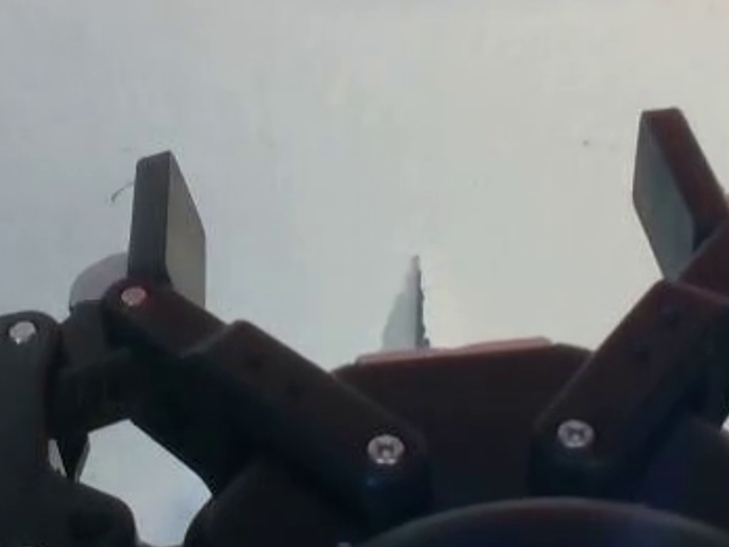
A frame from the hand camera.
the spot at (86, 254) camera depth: 64.2 centimeters.
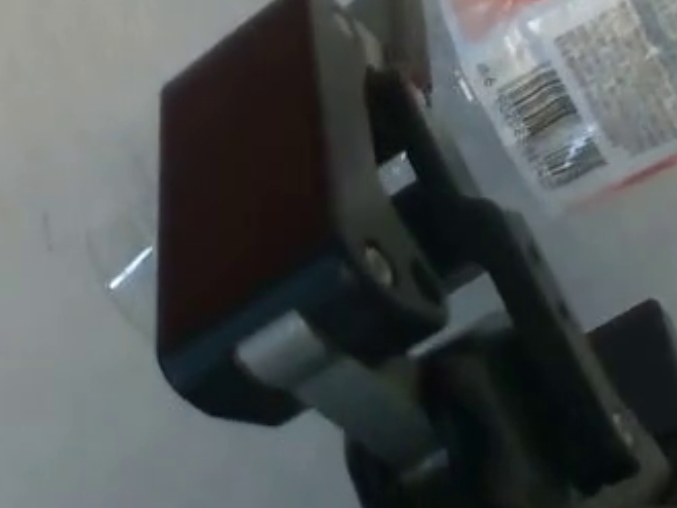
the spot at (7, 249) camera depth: 37.3 centimeters.
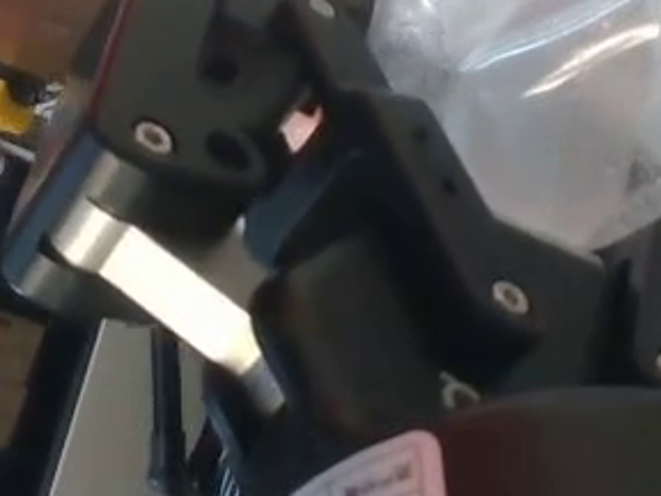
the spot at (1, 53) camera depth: 121.0 centimeters.
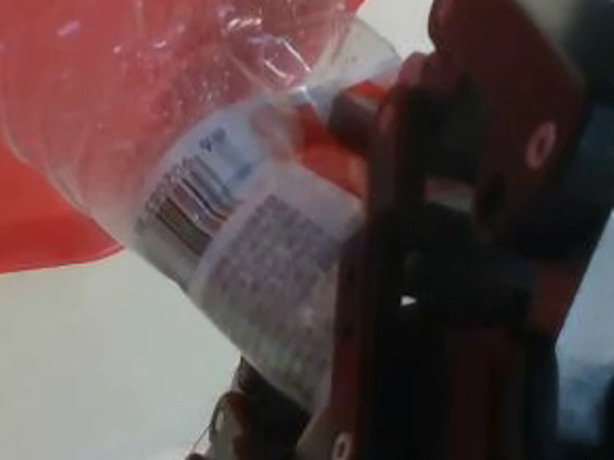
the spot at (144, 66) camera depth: 23.1 centimeters.
